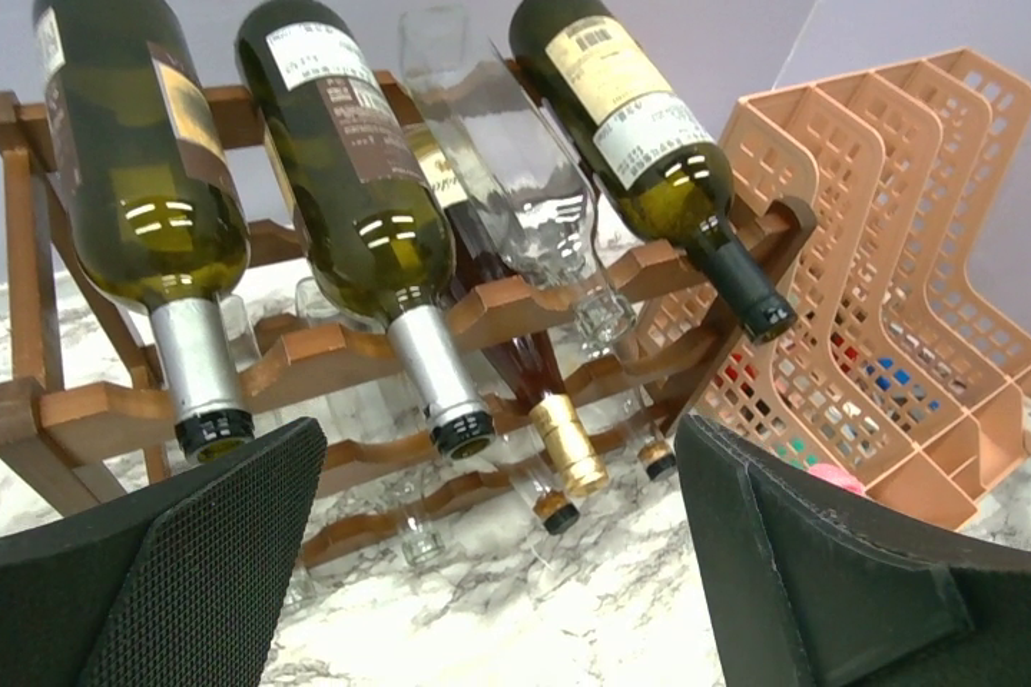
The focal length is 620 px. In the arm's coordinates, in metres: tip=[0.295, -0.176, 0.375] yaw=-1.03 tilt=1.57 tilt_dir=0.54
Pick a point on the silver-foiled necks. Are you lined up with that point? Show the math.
Silver-foiled necks: at (195, 374)
Spot straight below the gripper: below the picture
Error right in the picture ≈ -0.114 m
Error up in the picture ≈ 0.076 m
Picture right, in the arm's axes = (cos(yaw), sin(yaw)) = (cos(-1.03), sin(-1.03)) = (0.515, -0.857)
Picture up, in the arm's axes = (-sin(yaw), cos(yaw)) = (0.857, 0.515)
Move = error right × picture right + error up × picture up = -0.114 × (0.515, -0.857) + 0.076 × (0.857, 0.515) = (0.006, 0.137) m
Target = tip + move = (0.295, -0.176) + (0.006, 0.137) = (0.301, -0.039) m
Length of the move = √(0.006² + 0.137²) = 0.137 m
Lined up (within 0.02 m)? 0.137 ≥ 0.02, so no
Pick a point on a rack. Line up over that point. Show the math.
Rack: at (345, 351)
Spot straight below the gripper: below the picture
Error right in the picture ≈ -0.058 m
Error up in the picture ≈ 0.100 m
Picture right, in the arm's axes = (cos(yaw), sin(yaw)) = (cos(-1.03), sin(-1.03)) = (0.515, -0.857)
Picture up, in the arm's axes = (-sin(yaw), cos(yaw)) = (0.857, 0.515)
Move = error right × picture right + error up × picture up = -0.058 × (0.515, -0.857) + 0.100 × (0.857, 0.515) = (0.056, 0.101) m
Target = tip + move = (0.295, -0.176) + (0.056, 0.101) = (0.351, -0.075) m
Length of the move = √(0.056² + 0.101²) = 0.115 m
Lined up before moving (within 0.02 m)? 0.115 ≥ 0.02, so no
